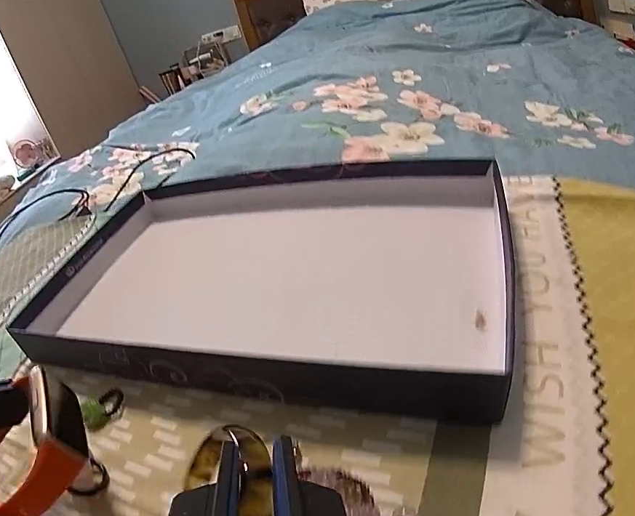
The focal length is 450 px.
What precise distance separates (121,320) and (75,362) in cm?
4.8

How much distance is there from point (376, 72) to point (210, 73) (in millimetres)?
1798

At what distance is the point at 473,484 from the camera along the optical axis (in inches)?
5.62

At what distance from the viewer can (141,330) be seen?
261mm

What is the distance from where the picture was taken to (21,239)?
0.483 meters

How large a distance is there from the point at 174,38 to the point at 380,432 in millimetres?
2879

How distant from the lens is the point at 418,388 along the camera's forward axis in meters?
0.162

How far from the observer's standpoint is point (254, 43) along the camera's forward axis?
225.8cm

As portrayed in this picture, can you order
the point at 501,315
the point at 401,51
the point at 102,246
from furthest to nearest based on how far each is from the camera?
the point at 401,51, the point at 102,246, the point at 501,315

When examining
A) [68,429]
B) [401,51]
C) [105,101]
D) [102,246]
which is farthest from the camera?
[105,101]

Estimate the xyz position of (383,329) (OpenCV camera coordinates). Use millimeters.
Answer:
(33, 35, 219)

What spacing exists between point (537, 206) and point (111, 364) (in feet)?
0.946

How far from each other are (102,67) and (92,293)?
275.6 cm

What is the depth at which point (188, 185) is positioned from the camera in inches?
14.69

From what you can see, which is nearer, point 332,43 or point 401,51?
point 401,51

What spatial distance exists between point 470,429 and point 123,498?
15.3 cm

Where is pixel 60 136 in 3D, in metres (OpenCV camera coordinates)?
(-1.429, -0.769, 2.218)

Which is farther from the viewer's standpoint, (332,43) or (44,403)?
(332,43)

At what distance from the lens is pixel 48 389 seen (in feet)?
0.455

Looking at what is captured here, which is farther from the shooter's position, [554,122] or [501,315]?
[554,122]

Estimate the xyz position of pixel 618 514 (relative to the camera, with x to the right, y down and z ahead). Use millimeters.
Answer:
(115, 83, 115)

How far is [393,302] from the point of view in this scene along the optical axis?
23.4cm

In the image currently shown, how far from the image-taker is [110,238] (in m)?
0.347
